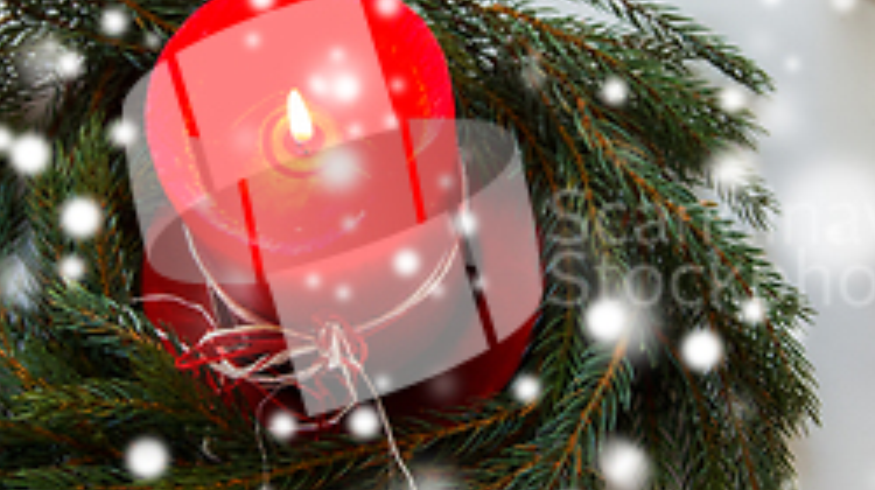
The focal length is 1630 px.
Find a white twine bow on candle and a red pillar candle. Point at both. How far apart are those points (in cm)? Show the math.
White twine bow on candle: pixel (295, 348), depth ≈ 52.9 cm
Red pillar candle: pixel (323, 194), depth ≈ 49.0 cm
Difference in the image plane ≈ 5.2 cm
Depth difference = 52.9 - 49.0 = 3.9 cm
Total distance = sqrt(difference in the image plane^2 + depth difference^2) = sqrt(5.2^2 + 3.9^2) = 6.5 cm
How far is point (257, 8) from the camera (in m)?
0.52
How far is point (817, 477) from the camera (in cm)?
64.0
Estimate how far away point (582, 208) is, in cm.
59.1
